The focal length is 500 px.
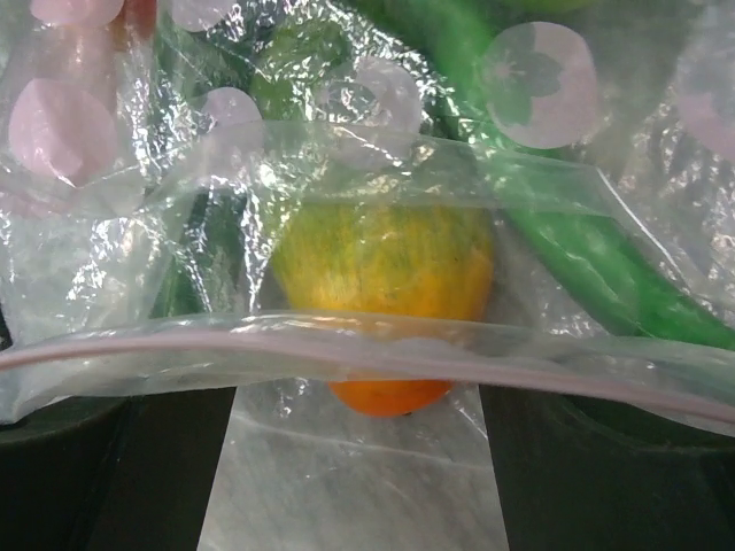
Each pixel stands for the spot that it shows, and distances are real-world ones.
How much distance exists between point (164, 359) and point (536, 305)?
112mm

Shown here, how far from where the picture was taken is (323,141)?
0.462 feet

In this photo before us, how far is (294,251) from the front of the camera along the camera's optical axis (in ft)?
0.46

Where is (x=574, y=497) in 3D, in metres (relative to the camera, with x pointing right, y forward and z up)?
(0.031, 0.074, -0.033)

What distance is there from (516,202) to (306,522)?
15.1 cm

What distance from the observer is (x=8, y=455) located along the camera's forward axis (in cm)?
5.7

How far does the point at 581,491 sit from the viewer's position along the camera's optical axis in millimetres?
72

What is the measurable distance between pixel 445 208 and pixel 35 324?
21.1 cm

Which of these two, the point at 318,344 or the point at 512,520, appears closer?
the point at 512,520

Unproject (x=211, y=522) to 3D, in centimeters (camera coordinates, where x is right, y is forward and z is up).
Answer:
(-6.8, 21.9, -10.9)

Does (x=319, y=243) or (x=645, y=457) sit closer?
(x=645, y=457)

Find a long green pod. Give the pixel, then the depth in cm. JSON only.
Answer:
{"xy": [567, 253], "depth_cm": 14.8}

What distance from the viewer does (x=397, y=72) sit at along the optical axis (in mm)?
145

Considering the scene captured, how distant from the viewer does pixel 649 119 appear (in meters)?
0.14

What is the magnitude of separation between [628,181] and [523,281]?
4.3 centimetres

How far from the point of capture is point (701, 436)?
0.07m

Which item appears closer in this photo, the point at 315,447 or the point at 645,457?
the point at 645,457

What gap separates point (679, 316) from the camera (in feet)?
0.47

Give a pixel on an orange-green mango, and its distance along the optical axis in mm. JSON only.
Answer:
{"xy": [384, 270], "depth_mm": 133}
